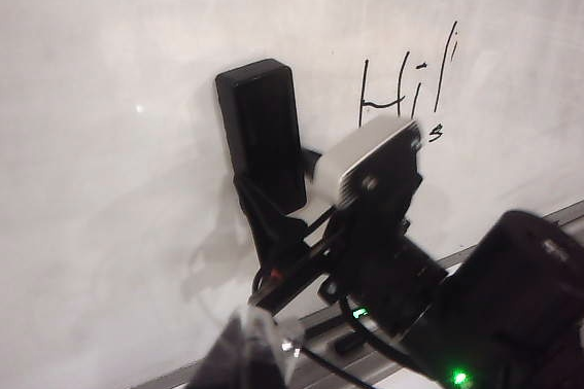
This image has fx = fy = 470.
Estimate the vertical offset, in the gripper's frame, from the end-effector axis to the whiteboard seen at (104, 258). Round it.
16 centimeters down
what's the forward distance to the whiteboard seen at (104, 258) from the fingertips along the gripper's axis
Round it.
19 centimeters
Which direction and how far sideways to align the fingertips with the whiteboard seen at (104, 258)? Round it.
13 centimeters left
